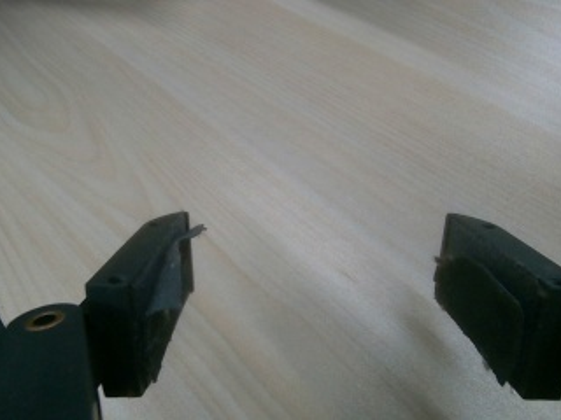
Input: distance camera the spot at (244, 289)
[inches]
Output: 5.3
Input: Between the spot at (214, 245) and the spot at (358, 322), which is nearer the lens?
Output: spot at (358, 322)
Input: Is the spot at (514, 198) less than 7 inches away from where the picture was taken?
Output: yes
Input: Work out how far the spot at (256, 331) is from the camera's viewpoint. [inches]
Output: 5.0
Input: Is the spot at (167, 291) farther from the camera than the spot at (71, 112), or is it the other way around?
Output: spot at (71, 112)
